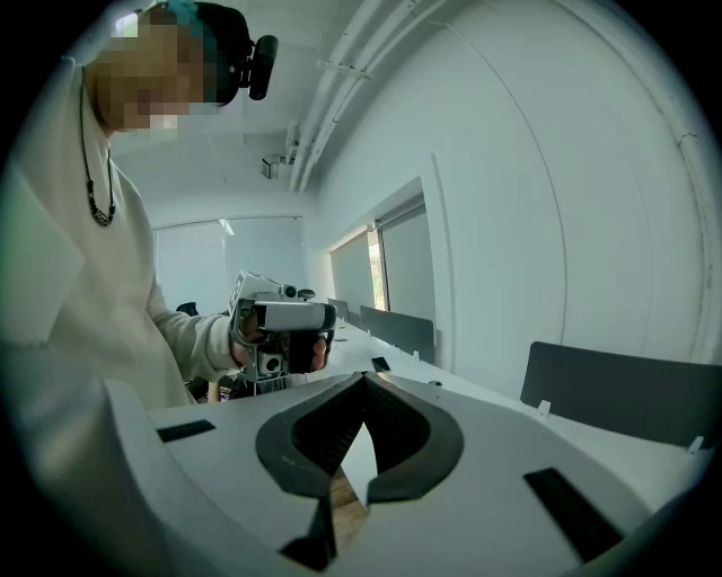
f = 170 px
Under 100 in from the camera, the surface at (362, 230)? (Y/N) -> Y
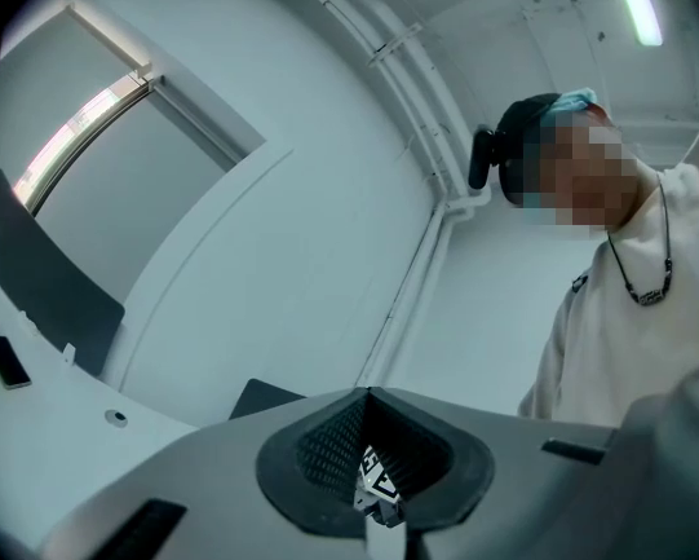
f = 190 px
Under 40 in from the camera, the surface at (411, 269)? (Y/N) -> N
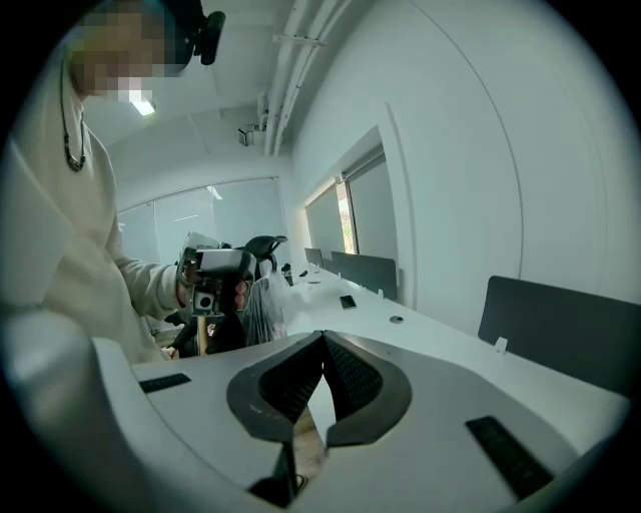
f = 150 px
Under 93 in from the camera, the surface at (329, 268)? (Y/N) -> Y
